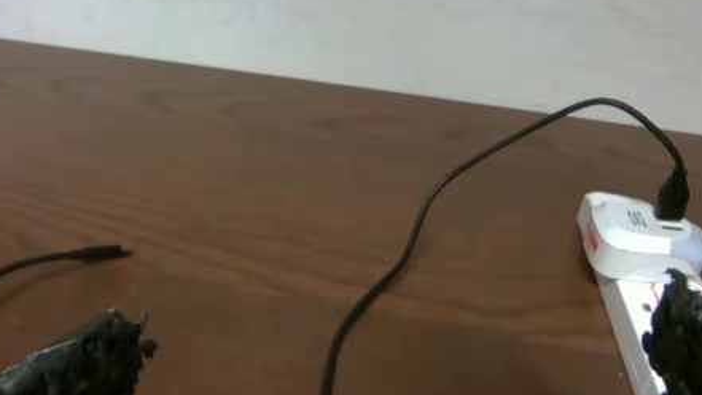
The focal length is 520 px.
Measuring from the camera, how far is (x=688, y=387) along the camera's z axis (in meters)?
0.084

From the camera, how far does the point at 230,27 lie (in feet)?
1.964

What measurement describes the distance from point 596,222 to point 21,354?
0.351 meters

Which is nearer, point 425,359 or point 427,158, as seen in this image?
point 425,359

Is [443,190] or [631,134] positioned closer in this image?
[443,190]

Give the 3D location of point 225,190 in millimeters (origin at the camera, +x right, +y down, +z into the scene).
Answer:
(-101, -7, 425)

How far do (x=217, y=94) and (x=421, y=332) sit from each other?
37.5 centimetres

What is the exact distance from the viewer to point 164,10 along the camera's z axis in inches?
23.79

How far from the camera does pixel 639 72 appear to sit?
527mm

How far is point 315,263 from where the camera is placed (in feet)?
1.180

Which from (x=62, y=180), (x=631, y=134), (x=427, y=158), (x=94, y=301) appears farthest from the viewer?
(x=631, y=134)

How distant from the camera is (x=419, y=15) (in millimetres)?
543

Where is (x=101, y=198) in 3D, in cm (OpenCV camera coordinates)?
(-19.3, 0.0, 41.0)

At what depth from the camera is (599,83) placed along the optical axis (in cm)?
54.2

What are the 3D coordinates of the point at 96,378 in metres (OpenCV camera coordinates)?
(-0.040, 0.028, 0.086)

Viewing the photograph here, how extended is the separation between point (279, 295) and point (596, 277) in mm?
217

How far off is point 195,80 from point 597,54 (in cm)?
45.0

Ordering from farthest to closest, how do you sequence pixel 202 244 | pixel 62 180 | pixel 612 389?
pixel 62 180, pixel 202 244, pixel 612 389

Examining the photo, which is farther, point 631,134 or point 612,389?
point 631,134

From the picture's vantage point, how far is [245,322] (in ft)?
1.037

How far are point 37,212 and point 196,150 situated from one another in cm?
13.4

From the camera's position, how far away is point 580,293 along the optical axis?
1.126 ft

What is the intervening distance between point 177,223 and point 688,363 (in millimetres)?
355
